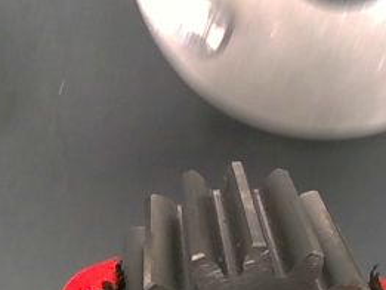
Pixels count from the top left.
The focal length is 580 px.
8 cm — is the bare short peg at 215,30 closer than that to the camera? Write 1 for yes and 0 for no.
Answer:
0
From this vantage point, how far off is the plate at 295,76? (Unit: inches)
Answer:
7.7 in or so.
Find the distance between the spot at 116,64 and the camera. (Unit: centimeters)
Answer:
The depth is 19.5 cm.
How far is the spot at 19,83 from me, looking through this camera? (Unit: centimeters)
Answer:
19.5 cm.
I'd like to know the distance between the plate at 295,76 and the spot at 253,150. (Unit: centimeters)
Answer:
Just about 3.1 cm.
